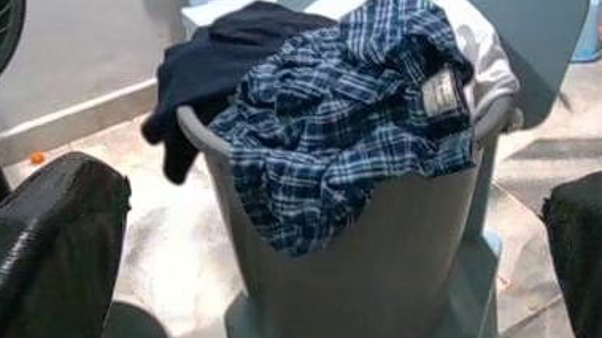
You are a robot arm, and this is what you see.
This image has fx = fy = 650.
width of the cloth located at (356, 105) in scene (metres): 0.21
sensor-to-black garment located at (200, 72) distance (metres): 0.63
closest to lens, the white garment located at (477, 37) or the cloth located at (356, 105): cloth
